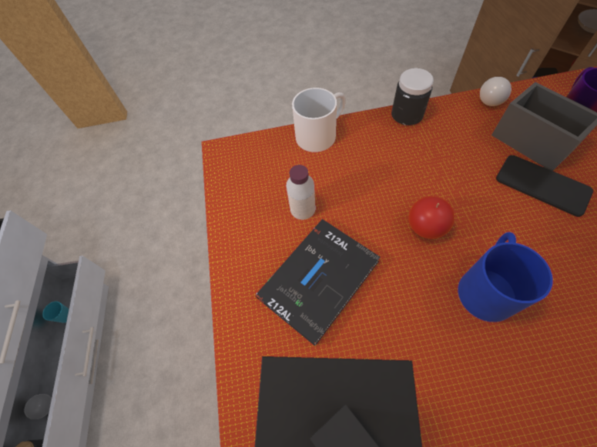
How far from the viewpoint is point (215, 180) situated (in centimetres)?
69.0

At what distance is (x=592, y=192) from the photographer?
0.608m

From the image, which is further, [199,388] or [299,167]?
[199,388]

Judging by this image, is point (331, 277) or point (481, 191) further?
point (481, 191)

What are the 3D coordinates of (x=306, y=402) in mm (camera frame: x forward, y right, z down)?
(267, 6, 139)

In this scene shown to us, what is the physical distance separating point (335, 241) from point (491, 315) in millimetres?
252

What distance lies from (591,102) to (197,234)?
4.742 feet

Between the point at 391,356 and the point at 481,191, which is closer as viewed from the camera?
the point at 391,356

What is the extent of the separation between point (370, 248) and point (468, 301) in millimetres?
168

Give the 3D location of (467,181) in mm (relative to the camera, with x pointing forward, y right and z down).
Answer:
(646, 315, -78)

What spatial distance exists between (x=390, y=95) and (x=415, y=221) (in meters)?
1.639

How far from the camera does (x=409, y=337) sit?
0.519 metres

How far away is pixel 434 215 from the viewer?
21.43 inches

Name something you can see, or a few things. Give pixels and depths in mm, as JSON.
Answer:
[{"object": "bin", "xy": [541, 131], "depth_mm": 613}, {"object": "mug", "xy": [320, 128], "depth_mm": 650}, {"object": "bottle", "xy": [300, 192], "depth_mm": 561}]

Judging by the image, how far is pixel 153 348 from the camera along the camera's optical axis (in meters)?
1.384

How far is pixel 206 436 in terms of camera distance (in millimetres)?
1222

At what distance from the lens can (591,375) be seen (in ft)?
1.568

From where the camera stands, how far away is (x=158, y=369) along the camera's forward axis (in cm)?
134.4
